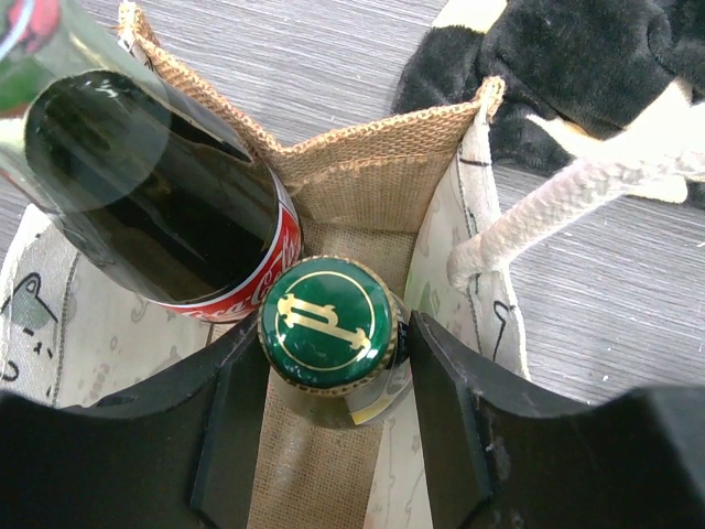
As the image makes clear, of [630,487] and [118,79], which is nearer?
[630,487]

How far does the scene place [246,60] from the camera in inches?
11.83

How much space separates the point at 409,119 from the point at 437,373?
0.238 ft

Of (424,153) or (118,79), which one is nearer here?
(118,79)

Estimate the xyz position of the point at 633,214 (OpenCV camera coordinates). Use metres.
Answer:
(0.186, -0.036, 0.278)

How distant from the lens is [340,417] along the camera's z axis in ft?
0.491

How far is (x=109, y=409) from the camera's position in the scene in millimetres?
66

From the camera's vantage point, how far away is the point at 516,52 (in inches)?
10.34

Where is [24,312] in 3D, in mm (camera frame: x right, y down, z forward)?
(-93, 12, 124)

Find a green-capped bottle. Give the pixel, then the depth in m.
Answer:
(327,323), 0.113 m

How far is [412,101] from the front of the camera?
276mm

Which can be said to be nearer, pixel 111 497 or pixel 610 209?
pixel 111 497

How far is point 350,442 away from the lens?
252mm

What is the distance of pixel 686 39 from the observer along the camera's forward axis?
0.226m

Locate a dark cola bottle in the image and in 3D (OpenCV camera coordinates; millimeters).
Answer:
[165, 198], at (-36, -14, 87)

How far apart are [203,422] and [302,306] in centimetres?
4.2

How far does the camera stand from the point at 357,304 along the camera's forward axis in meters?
0.114

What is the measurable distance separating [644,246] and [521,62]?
0.140m

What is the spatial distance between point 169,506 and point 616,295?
282 mm
